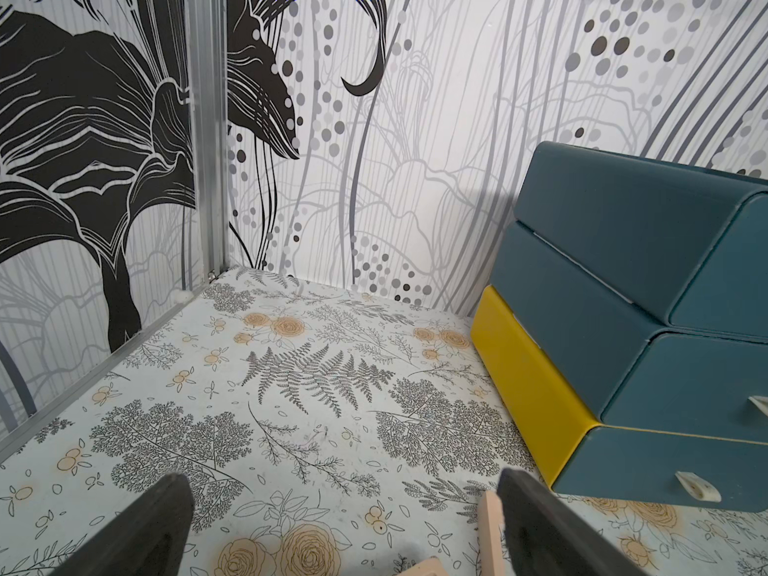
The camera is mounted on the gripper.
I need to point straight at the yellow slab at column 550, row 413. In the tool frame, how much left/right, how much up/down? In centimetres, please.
17.4 cm to the right, 11.3 cm down

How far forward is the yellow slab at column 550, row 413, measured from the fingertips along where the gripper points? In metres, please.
0.138 m

